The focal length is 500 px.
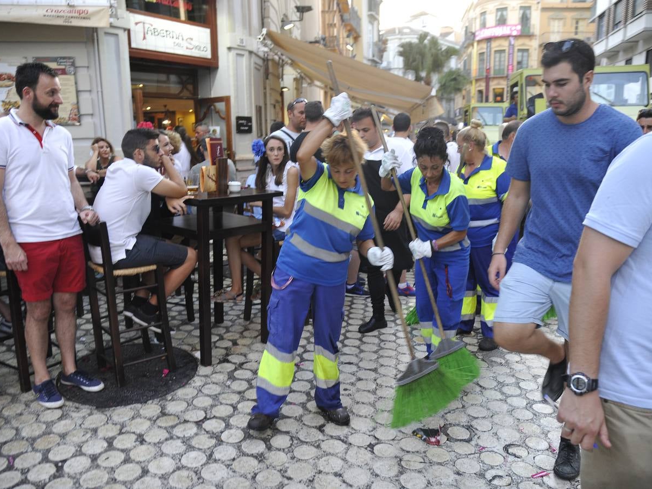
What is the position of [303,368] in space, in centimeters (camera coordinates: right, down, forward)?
(-18, 97, 389)

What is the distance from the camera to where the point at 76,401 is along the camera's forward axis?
3280mm

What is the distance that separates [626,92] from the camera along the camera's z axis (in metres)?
9.66

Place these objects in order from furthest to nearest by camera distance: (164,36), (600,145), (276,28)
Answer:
1. (276,28)
2. (164,36)
3. (600,145)

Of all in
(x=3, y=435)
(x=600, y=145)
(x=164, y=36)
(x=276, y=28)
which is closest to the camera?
(x=600, y=145)

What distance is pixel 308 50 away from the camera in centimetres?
1039

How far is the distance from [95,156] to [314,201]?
4.38 metres

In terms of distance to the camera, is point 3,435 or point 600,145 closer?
point 600,145

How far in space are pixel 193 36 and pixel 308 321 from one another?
766 centimetres

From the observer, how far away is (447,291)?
3.52 metres

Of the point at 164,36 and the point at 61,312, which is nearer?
the point at 61,312

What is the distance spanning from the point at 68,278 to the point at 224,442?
4.99 feet

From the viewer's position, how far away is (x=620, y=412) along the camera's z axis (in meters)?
1.39

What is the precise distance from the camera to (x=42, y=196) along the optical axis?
3.09m

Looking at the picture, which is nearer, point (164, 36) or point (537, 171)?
point (537, 171)

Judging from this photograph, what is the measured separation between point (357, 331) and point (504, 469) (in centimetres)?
218

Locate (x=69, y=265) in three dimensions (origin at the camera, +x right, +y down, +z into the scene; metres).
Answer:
(-1.71, 0.14, 3.29)

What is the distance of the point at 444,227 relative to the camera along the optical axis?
350 cm

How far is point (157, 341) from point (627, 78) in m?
9.89

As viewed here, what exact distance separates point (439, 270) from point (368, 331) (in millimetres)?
1333

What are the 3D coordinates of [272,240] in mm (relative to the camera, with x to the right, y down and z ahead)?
(-459, -35, 4250)

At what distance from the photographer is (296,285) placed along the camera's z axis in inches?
113

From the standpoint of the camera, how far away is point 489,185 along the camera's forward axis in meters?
4.14
